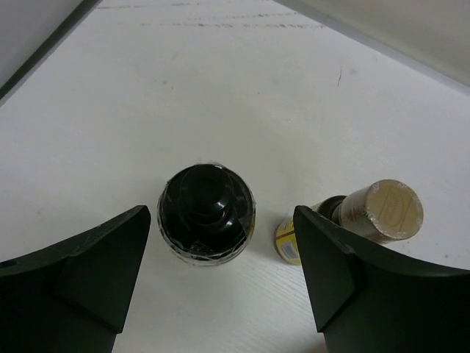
the small black-capped bottle breadth = 55mm.
